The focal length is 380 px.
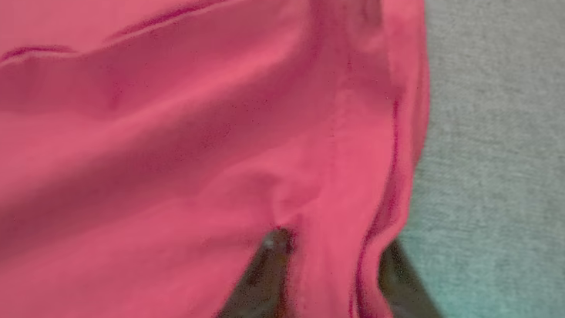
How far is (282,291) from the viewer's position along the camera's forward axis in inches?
3.53

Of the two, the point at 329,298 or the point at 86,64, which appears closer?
the point at 329,298

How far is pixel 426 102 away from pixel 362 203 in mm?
44

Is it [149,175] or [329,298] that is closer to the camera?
[329,298]

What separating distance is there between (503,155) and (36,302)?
0.138m

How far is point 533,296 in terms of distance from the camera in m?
0.090

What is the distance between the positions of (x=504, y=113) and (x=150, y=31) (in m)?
0.113

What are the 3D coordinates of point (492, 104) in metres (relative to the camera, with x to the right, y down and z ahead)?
(0.070, -0.019, 0.124)

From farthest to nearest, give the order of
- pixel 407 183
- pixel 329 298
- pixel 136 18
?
pixel 136 18 > pixel 407 183 > pixel 329 298

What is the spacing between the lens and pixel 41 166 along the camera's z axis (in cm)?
10.9

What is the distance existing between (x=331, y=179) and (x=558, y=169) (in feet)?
0.237

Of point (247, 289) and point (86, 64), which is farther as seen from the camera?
point (86, 64)

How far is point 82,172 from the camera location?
10.9 cm

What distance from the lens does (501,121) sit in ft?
0.395

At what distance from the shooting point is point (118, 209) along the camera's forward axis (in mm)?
111

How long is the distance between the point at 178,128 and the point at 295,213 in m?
0.041

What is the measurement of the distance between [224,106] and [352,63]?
0.131ft

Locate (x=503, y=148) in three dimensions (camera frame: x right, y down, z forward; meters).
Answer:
(0.070, -0.004, 0.115)

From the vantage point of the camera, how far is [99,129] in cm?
11.8

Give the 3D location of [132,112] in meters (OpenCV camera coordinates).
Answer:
(-0.045, -0.013, 0.122)

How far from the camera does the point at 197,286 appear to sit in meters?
0.099

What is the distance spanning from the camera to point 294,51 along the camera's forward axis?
114mm

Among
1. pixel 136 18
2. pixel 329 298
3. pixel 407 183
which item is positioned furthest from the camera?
pixel 136 18
